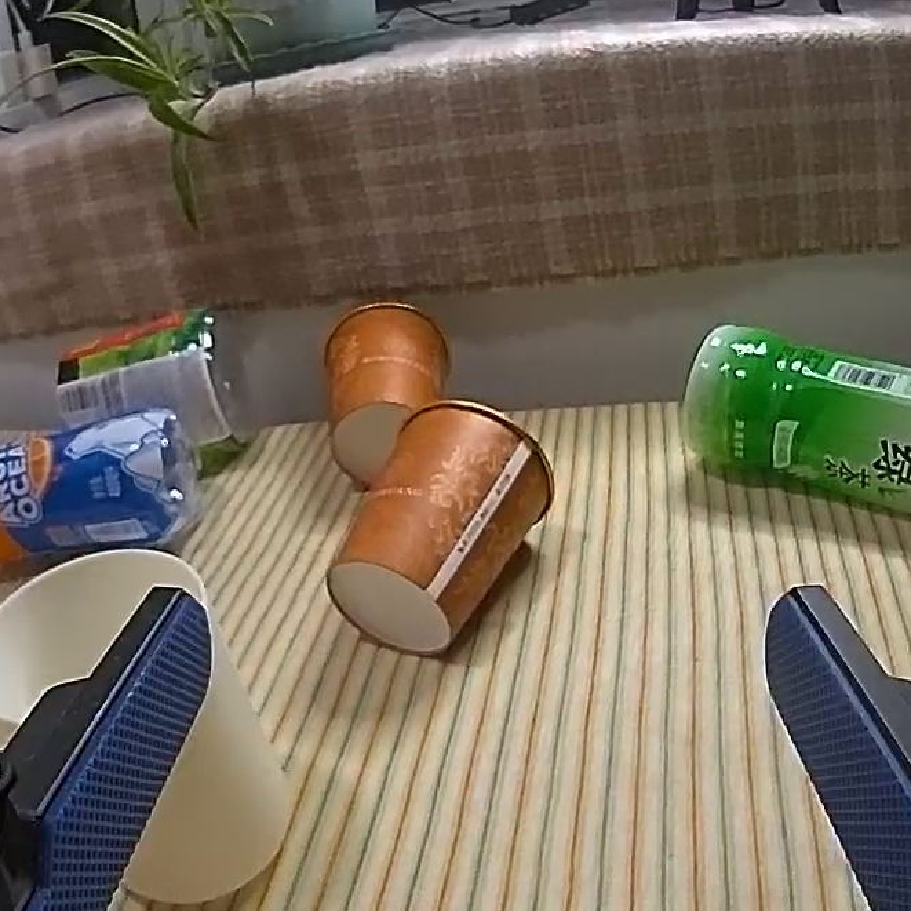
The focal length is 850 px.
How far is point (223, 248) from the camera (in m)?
0.499
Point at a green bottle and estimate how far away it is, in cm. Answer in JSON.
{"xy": [852, 426], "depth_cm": 33.5}
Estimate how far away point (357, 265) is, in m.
0.495
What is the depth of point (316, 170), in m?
0.472
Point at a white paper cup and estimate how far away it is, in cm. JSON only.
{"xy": [217, 824], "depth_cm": 20.8}
